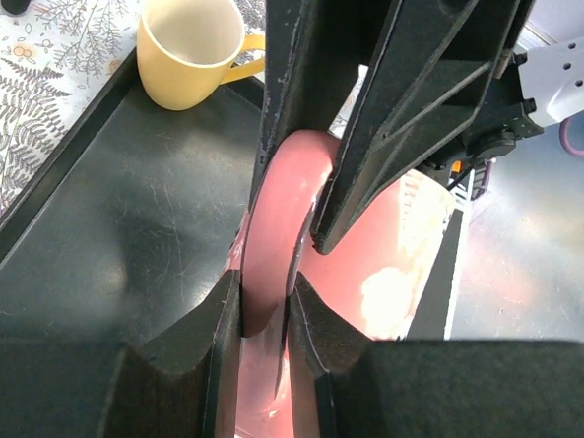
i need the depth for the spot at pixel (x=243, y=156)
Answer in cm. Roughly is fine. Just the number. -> 43
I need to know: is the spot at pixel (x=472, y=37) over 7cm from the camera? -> Yes.
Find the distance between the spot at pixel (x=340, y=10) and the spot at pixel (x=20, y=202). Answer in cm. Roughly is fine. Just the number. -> 30
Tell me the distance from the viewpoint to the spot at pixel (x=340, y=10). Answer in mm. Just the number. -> 132
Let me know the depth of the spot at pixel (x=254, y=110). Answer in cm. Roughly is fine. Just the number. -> 45
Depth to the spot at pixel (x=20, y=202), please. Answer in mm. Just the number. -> 317
